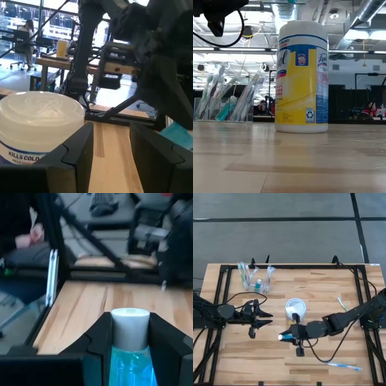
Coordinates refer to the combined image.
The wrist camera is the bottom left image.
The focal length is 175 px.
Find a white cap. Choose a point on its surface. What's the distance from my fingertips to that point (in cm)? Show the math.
Where the fingertips would meet: at (130, 319), depth ≈ 10.9 cm
White cap: at (130, 326), depth ≈ 8.9 cm
Ahead = object depth - fingertip depth = 8.9 - 10.9 = -2.0 cm
Right of the fingertips ≈ -0.2 cm
Down from the fingertips ≈ 0.0 cm
Straight-line distance = √(ahead² + right² + down²) = √((-2.0)² + (-0.2)² + 0.0²) = 2.0 cm
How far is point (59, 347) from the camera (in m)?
0.376
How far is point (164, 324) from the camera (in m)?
0.087
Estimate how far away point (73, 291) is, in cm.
52.1
